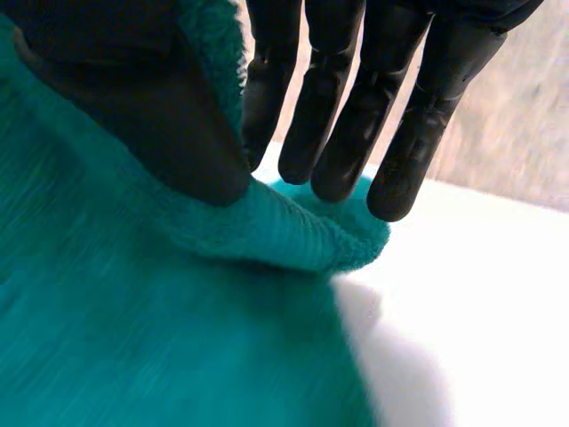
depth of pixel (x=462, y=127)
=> roughly 51.7 centimetres
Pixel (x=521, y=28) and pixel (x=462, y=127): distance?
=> roughly 13.7 centimetres
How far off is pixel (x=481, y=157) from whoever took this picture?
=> roughly 51.1 centimetres
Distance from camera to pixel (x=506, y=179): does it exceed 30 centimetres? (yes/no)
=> yes
